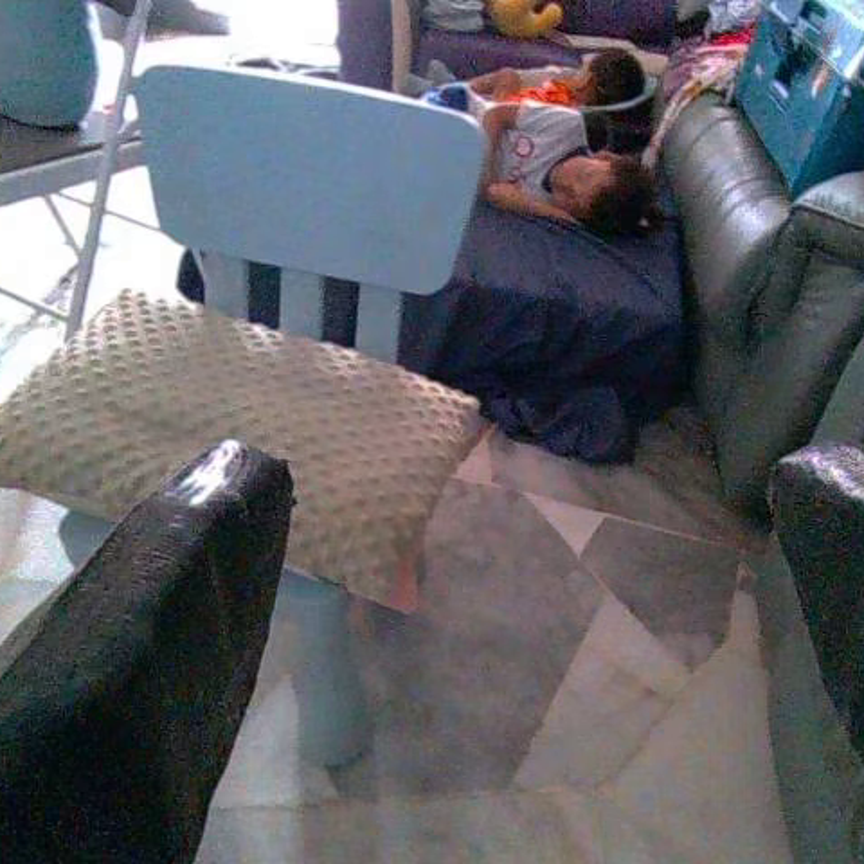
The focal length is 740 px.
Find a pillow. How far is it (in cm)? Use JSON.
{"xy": [159, 378], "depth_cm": 68.8}
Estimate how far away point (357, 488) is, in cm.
61.9
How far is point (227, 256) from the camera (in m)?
0.794
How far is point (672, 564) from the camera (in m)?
1.103
